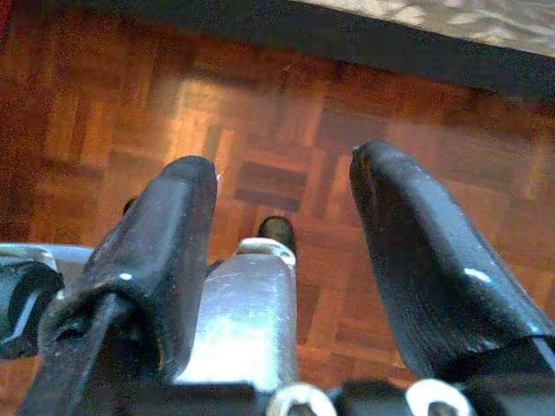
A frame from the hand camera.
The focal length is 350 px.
In this picture, how far from the camera is pixel column 408, row 229? (Unit: mm)
66 mm.

Is pixel column 371, row 360 or is pixel column 159, row 203 the farther one from the camera?
Pixel column 371, row 360.

Estimate the distance between the camera and pixel column 281, row 234. (Unit: mm)
615 mm.

Could you check if pixel column 410, row 186 is closer to the camera than 100 mm? Reply YES or NO.
YES.

